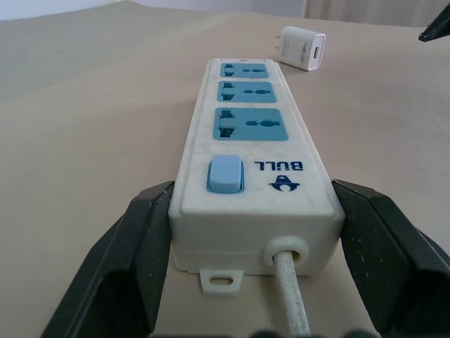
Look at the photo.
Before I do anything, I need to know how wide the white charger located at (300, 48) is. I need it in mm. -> About 48 mm, judging by the image.
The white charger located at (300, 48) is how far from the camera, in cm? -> Close to 29.7 cm.
